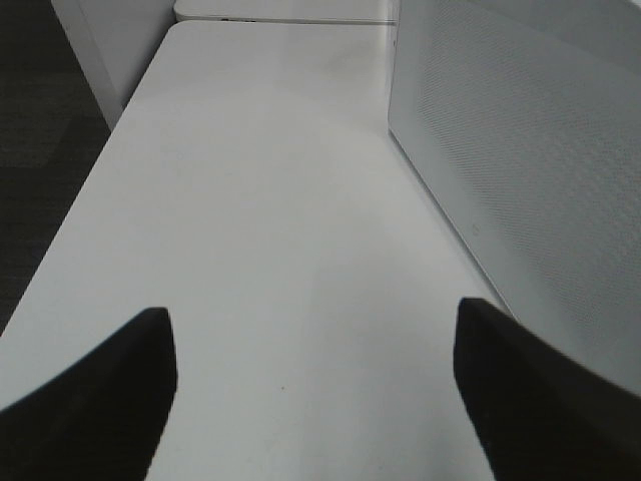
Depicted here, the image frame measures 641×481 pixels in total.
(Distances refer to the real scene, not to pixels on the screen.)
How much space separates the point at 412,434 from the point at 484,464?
5.0 cm

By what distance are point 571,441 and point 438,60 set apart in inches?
15.59

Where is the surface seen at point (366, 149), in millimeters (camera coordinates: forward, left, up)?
(564, -54, 79)

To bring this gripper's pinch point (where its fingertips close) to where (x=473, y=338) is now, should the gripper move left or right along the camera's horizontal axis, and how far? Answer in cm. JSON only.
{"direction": "right", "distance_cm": 3.4}

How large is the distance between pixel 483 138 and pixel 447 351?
169 mm

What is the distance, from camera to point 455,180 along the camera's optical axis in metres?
0.451

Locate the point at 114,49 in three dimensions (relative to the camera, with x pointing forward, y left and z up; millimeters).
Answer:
(626, 256, 212)

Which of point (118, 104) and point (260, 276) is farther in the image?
point (118, 104)

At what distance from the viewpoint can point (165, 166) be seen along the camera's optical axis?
554 millimetres

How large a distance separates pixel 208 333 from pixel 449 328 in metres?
0.199

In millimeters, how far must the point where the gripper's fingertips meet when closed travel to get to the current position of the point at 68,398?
57

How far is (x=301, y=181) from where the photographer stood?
53.1cm

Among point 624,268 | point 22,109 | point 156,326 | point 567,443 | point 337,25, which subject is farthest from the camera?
point 22,109

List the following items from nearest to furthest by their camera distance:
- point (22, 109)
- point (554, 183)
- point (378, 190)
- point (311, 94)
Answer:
point (554, 183)
point (378, 190)
point (311, 94)
point (22, 109)

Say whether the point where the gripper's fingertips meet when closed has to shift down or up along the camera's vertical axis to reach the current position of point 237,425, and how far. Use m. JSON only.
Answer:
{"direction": "down", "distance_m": 0.118}

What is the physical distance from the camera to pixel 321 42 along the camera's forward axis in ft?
2.389

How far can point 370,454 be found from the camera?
1.133 feet

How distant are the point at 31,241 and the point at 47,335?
1251mm

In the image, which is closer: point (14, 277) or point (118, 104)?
point (118, 104)

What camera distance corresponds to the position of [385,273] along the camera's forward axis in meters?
0.448

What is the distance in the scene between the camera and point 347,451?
1.139 ft

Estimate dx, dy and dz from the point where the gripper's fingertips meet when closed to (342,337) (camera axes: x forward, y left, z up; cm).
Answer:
(28.5, -1.9, -6.5)

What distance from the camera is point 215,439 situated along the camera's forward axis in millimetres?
355

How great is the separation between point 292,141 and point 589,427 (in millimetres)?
527

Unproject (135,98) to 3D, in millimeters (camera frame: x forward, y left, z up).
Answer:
(645, 237, 156)

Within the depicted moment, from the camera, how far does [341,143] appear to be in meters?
0.572
